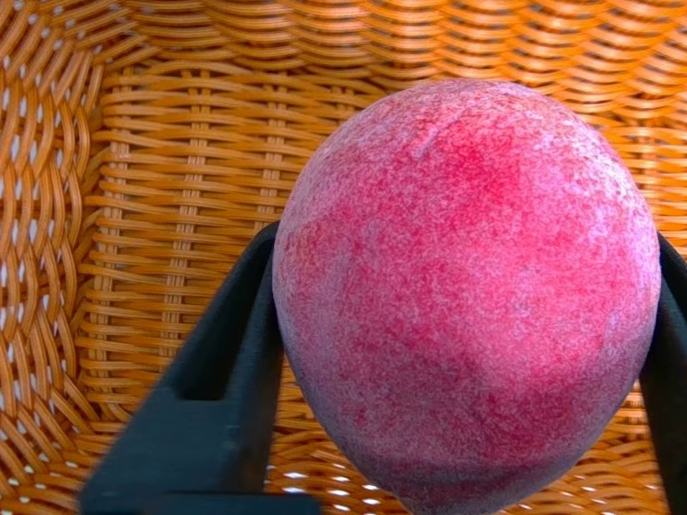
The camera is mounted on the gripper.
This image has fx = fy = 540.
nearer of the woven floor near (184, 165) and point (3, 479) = point (3, 479)
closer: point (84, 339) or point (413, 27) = point (413, 27)
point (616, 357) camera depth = 8 cm
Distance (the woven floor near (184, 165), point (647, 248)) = 15 cm
